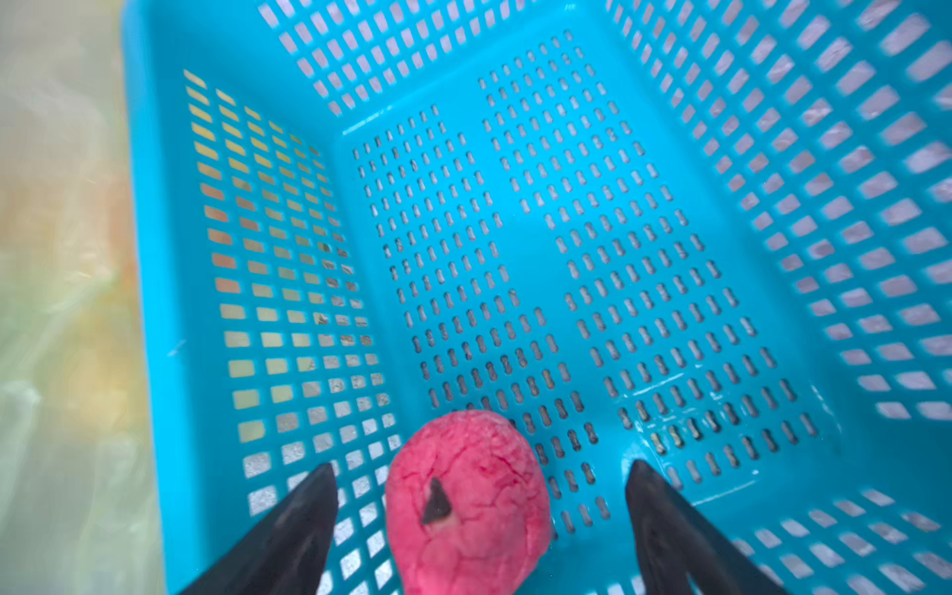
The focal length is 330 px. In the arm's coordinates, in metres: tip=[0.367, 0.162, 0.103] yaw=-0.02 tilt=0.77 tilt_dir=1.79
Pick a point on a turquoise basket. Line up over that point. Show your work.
Turquoise basket: pixel (600, 219)
Spot straight below the gripper: (496, 455)
Gap right in the image ≈ 0.055 m
Gap up in the image ≈ 0.110 m
Image right, in the arm's axes = (cos(yaw), sin(yaw)) = (cos(-0.02), sin(-0.02)) = (1.000, -0.020)
Image up, in the arm's axes = (-sin(yaw), cos(yaw)) = (0.020, 1.000)
Move = gap right * image right + gap up * image up = 0.055 * (1.000, -0.020) + 0.110 * (0.020, 1.000) = (0.057, 0.109) m
Target = tip + move = (0.367, 0.162) + (0.057, 0.109) = (0.424, 0.271) m
Length of the move = sqrt(0.057^2 + 0.109^2) = 0.123 m
Already lined up (within 0.02 m)? 0.123 >= 0.02, so no
